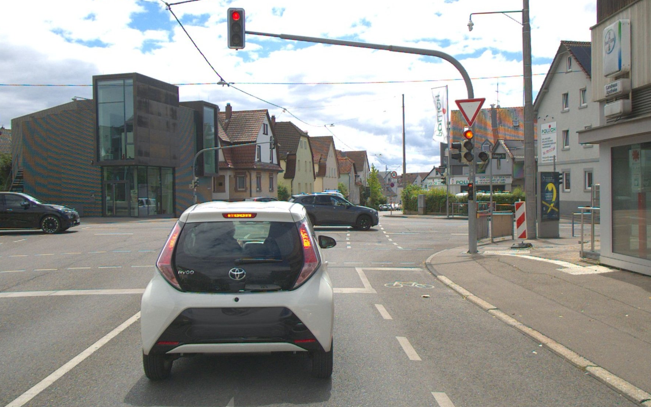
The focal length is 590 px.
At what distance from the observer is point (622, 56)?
10.2 meters

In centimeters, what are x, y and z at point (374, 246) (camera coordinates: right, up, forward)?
(160, -131, 1920)

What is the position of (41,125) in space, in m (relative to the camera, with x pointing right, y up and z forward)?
(-22.89, 5.99, 47.74)

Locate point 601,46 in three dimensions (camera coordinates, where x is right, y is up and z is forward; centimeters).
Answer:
(537, 290, 1147)

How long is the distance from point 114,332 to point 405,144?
2063 inches

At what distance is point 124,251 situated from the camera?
57.7 ft

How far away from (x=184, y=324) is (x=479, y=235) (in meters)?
16.0

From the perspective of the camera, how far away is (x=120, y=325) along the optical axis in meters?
7.25

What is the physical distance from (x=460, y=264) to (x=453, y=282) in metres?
2.53

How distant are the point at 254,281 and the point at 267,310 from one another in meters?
0.25

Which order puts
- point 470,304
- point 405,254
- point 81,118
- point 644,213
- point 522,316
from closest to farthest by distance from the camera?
point 522,316, point 470,304, point 644,213, point 405,254, point 81,118

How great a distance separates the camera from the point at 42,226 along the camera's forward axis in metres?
24.6

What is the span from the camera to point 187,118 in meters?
49.7

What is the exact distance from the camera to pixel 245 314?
4.94 m

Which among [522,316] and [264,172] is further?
[264,172]

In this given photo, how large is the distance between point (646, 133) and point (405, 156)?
47.8 metres

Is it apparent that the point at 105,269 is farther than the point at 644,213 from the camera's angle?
Yes

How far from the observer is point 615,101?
10515 mm

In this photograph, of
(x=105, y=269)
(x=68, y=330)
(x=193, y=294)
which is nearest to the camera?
(x=193, y=294)

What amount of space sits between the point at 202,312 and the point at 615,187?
932cm

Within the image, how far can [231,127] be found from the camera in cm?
6467

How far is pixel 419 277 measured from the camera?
38.8ft

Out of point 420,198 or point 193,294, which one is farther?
point 420,198
